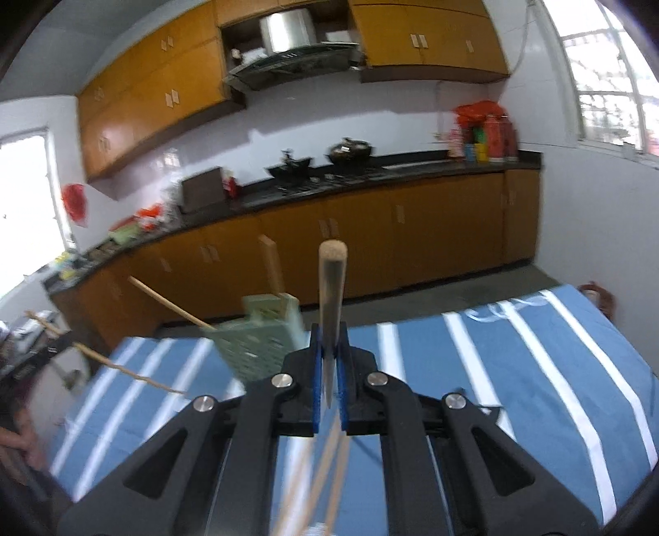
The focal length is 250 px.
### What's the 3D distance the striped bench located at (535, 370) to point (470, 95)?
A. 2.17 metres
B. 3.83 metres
A. 2.17 metres

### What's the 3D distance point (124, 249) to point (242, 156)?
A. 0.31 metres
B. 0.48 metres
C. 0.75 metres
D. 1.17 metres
D. 1.17 metres

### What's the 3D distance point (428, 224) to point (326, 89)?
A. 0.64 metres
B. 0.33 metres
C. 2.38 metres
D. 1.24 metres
D. 1.24 metres

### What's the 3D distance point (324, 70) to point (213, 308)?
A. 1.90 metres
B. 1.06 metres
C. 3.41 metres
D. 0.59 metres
A. 1.90 metres

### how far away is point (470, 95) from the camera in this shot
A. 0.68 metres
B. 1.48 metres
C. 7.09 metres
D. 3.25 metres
B. 1.48 metres

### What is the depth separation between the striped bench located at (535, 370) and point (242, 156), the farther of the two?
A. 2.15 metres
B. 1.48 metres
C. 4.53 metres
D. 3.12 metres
B. 1.48 metres

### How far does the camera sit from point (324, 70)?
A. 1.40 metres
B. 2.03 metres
A. 1.40 metres

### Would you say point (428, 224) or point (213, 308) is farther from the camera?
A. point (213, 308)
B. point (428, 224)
A. point (213, 308)

